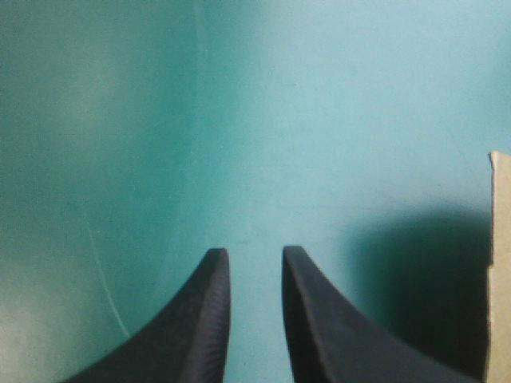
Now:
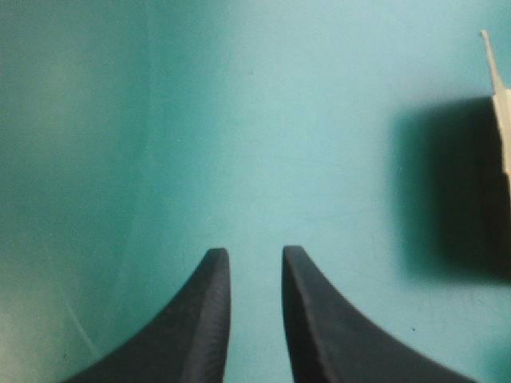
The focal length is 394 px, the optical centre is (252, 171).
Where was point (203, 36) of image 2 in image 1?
[249, 46]
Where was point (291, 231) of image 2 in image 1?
[328, 243]
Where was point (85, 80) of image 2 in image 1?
[136, 85]
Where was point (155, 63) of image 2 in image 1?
[202, 71]
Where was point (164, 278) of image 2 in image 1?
hidden
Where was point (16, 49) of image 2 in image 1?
[72, 53]
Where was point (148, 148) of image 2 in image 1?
[192, 153]
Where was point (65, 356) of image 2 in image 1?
[106, 351]
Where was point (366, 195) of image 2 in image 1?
[406, 211]
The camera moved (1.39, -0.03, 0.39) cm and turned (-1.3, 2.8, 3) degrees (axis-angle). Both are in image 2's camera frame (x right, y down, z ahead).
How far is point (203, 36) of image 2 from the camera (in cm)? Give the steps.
In image 1: (249, 46)
Lens distortion: small
With the camera's turn undone = (249, 46) rotated by (1.3, -2.8, -3) degrees = (223, 37)
Disparity in x = 223 - 203 = 20 px
Pixels from centre = 223 - 252 = -29 px
Depth = (focal length × move right - pixels from centre × move ahead) / disparity = (394 × 1.39 - (-29) × 0.39) / 20 = (547.66 - (-11.31)) / 20 = 558.97 / 20 = 27.9 cm
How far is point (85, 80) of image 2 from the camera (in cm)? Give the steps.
In image 1: (136, 85)
Lens distortion: small
With the camera's turn undone = (136, 85) rotated by (1.3, -2.8, -3) degrees = (109, 81)
Disparity in x = 109 - 85 = 24 px
Pixels from centre = 109 - 252 = -143 px
Depth = (focal length × move right - pixels from centre × move ahead) / disparity = (394 × 1.39 - (-143) × 0.39) / 24 = (547.66 - (-55.77)) / 24 = 603.43 / 24 = 25.1 cm
